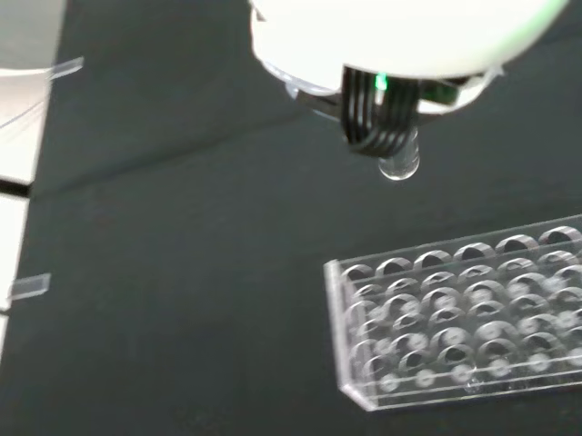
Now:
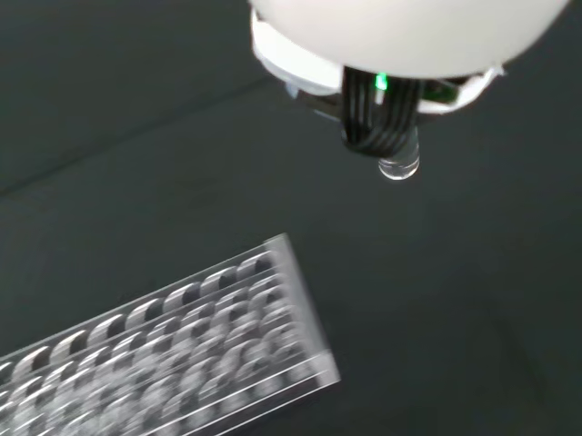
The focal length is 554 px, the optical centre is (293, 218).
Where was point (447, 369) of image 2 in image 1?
out of view
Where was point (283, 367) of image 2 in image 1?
out of view
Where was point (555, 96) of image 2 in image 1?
out of view
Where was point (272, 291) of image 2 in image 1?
out of view
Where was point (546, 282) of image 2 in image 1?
out of view
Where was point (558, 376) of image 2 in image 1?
out of view
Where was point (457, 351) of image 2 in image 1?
out of view
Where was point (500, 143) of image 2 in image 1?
out of view
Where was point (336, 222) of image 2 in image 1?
out of view
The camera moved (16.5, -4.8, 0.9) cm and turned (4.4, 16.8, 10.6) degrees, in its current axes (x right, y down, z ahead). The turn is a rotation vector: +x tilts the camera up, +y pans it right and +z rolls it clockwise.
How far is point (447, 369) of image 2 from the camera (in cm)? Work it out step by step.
Same point in image 1: out of view, so can't triangulate
Estimated depth ≈ 36.2 cm
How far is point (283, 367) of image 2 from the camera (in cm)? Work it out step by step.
Same point in image 1: out of view, so can't triangulate
Estimated depth ≈ 37.6 cm
